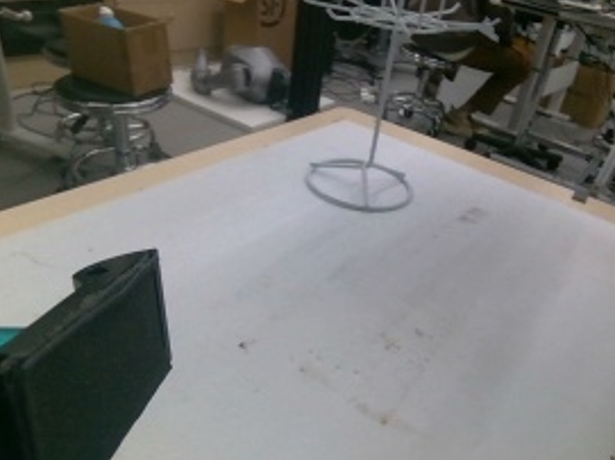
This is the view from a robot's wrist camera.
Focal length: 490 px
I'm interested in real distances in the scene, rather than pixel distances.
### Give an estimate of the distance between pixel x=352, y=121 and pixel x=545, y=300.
About 1.6 feet.

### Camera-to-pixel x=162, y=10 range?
About 9.8 feet.

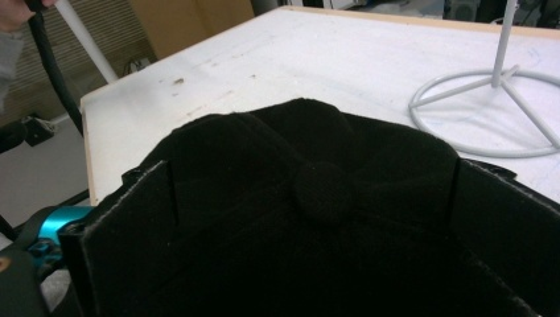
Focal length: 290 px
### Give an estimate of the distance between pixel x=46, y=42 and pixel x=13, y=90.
About 7.9 feet.

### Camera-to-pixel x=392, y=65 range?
About 1.2 feet.

